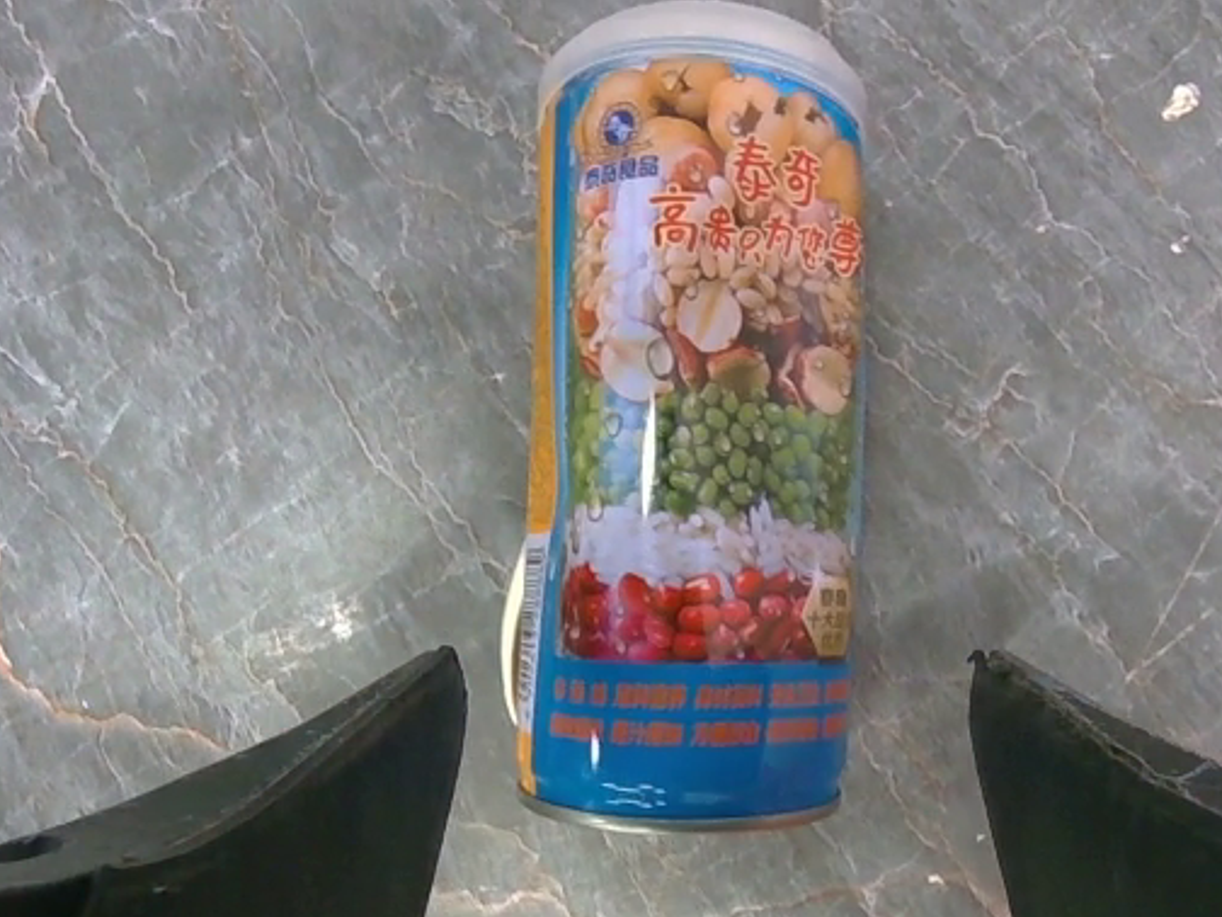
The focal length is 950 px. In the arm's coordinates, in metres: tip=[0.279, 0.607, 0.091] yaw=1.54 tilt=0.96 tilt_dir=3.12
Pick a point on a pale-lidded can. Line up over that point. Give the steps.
Pale-lidded can: at (684, 597)
Going straight down, the gripper lands at: (714, 680)
Error right in the picture ≈ -0.005 m
Error up in the picture ≈ 0.014 m
Picture right, in the arm's axes = (cos(yaw), sin(yaw)) = (cos(1.54), sin(1.54)) = (0.031, 1.000)
Picture up, in the arm's axes = (-sin(yaw), cos(yaw)) = (-1.000, 0.031)
Move = error right × picture right + error up × picture up = -0.005 × (0.031, 1.000) + 0.014 × (-1.000, 0.031) = (-0.014, -0.005) m
Target = tip + move = (0.279, 0.607) + (-0.014, -0.005) = (0.265, 0.602) m
Distance to move = √((-0.014)² + (-0.005)²) = 0.015 m
Lined up before moving (within 0.02 m)? 0.015 < 0.02, so yes
